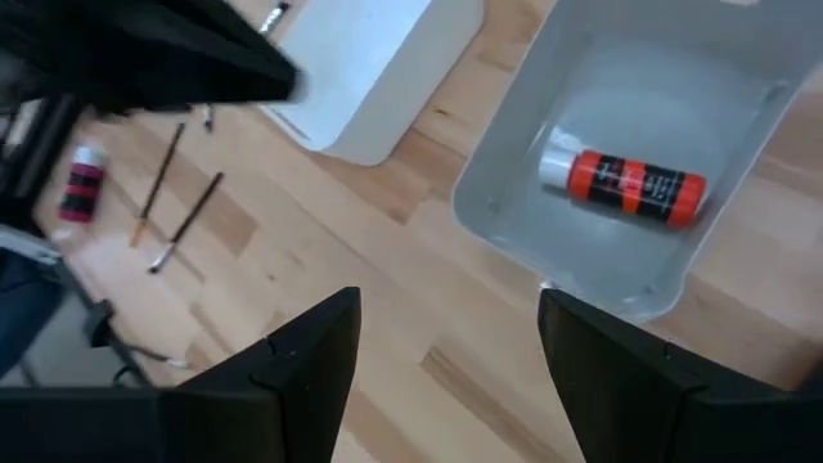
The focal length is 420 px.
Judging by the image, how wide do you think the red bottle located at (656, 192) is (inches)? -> 1.2
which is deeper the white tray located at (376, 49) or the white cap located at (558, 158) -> white tray
